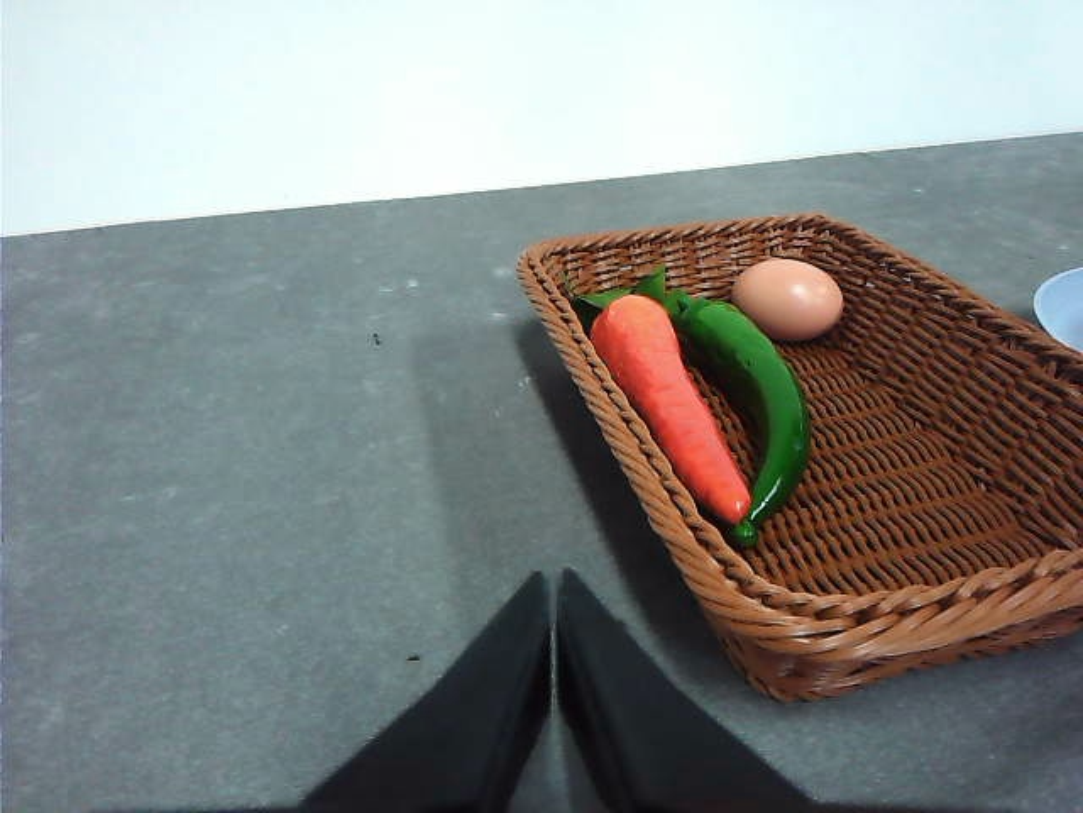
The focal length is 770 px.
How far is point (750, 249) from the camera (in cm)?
45.4
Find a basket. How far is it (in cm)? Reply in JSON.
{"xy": [677, 544], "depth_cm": 22.0}
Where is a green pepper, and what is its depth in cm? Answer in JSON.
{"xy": [764, 398], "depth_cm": 33.5}
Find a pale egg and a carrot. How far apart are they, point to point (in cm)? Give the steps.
Pale egg: at (789, 298), depth ≈ 41.1 cm
Carrot: at (669, 402), depth ≈ 32.1 cm
Gap across the image ≈ 9.6 cm
Depth gap = 41.1 − 32.1 = 9.0 cm
Distance = √(gap across the image² + depth gap²) = √(9.6² + 9.0²) = 13.2 cm
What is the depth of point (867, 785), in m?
0.224
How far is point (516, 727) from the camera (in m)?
0.087
